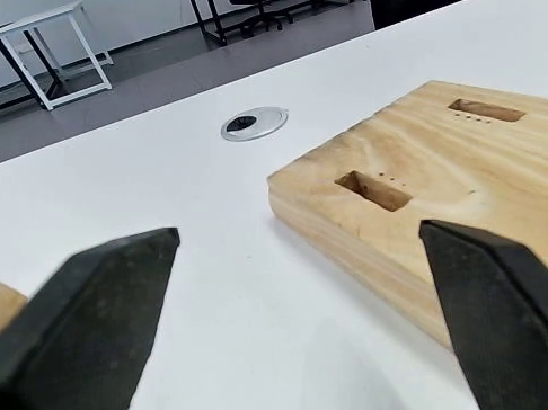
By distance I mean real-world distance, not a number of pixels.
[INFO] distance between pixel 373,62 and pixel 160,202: 28.7 centimetres.
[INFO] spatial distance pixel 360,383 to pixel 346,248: 6.0 centimetres.
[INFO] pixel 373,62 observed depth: 39.5 centimetres.
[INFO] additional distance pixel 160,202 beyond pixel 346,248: 10.3 centimetres.
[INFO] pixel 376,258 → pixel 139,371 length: 10.6 centimetres.
